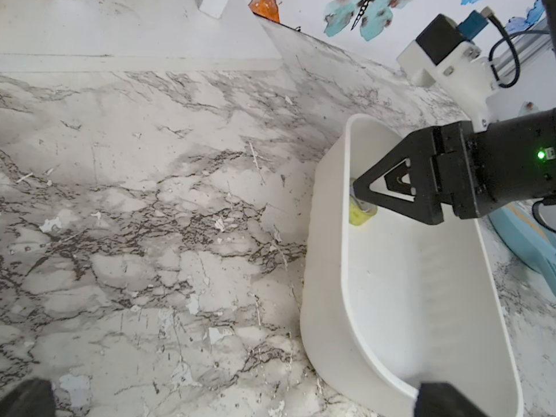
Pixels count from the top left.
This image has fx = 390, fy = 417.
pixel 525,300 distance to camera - 52 cm
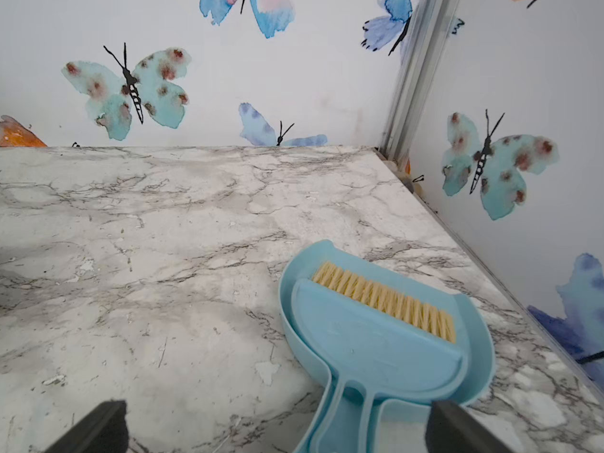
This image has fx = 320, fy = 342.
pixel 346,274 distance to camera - 26 cm
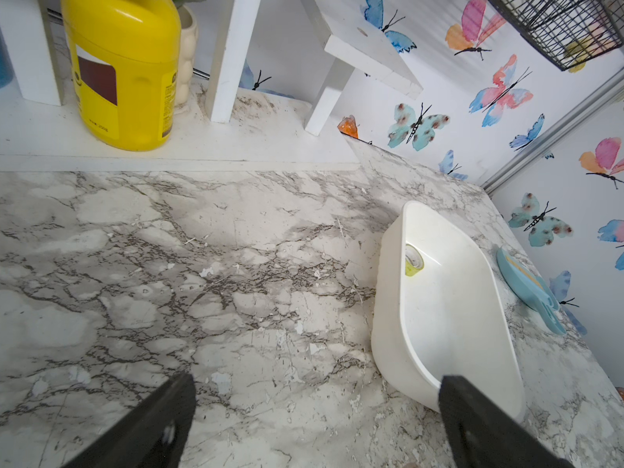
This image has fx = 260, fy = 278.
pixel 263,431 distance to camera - 20 cm
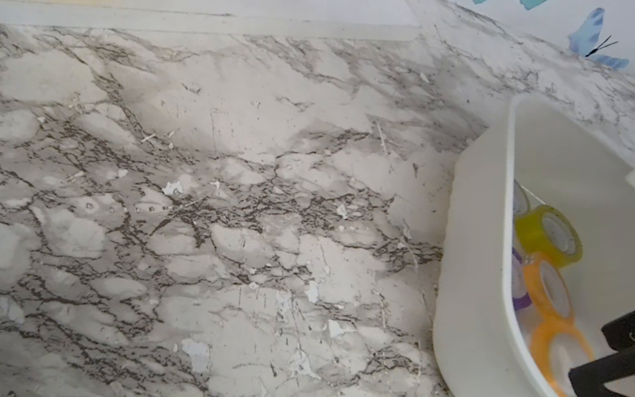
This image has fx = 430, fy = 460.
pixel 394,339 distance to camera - 28 cm
